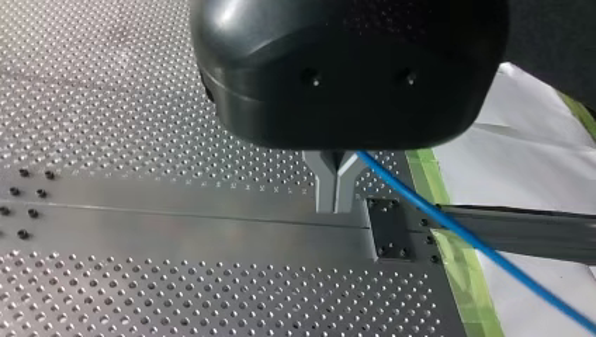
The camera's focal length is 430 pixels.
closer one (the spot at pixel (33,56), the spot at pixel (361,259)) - the spot at pixel (361,259)
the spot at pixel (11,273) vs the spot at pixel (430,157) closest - the spot at pixel (11,273)
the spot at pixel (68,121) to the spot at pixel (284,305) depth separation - 11.8 cm
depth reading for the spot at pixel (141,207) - 53.5 cm
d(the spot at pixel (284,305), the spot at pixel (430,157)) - 36.7 cm
